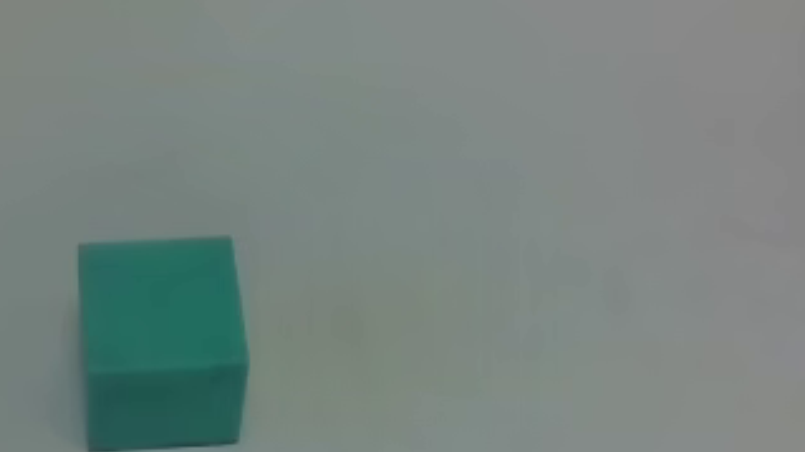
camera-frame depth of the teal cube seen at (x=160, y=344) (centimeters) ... 36.5
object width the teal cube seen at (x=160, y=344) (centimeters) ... 3.9
